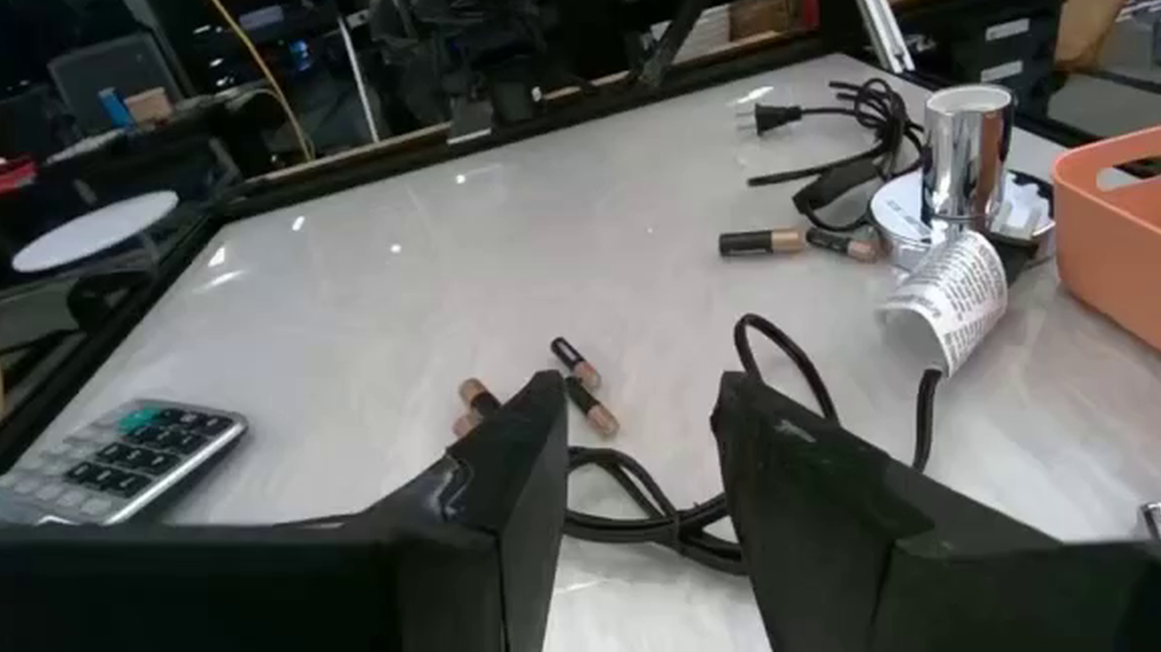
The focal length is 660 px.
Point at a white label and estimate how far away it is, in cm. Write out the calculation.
Pixel: (952, 291)
Opposite edges: (922, 266), (990, 329)
Apparent size = √((990 − 922)² + (329 − 266)²) = 93 px
Physical size ≈ 3.8 cm
Depth = focal length × physical size ÷ apparent size = 660 × 3.8 ÷ 93 = 27.0 cm
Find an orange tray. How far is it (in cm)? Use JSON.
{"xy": [1135, 227], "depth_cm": 25.6}
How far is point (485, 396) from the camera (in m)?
0.333
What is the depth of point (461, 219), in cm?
57.9
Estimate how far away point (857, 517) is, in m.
0.062
